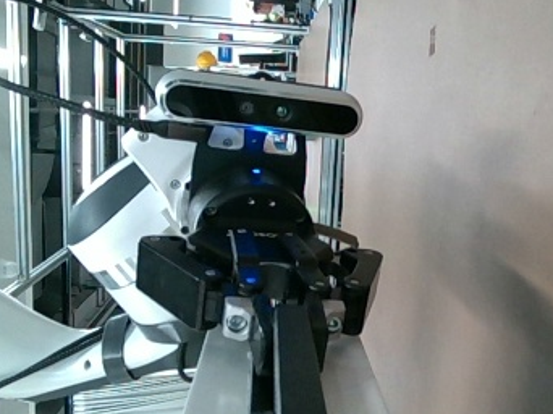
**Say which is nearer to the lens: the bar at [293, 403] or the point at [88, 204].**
the bar at [293, 403]

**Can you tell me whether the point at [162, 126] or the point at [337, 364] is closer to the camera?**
the point at [337, 364]

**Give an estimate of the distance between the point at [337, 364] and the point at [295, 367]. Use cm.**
6 cm

